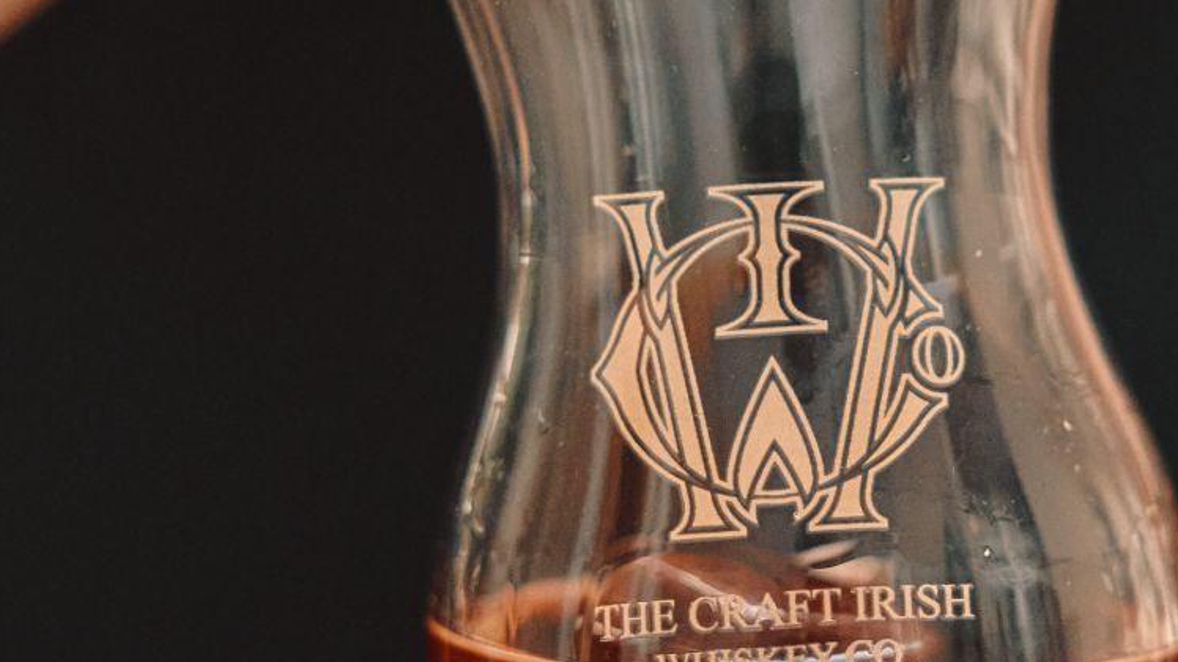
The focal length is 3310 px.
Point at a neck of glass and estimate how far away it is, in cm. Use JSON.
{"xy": [764, 101], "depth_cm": 26.2}
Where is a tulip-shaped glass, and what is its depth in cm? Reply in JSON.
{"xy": [819, 459], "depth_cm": 26.1}
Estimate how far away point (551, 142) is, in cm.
27.1
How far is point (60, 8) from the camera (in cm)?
38.5
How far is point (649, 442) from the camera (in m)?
0.264
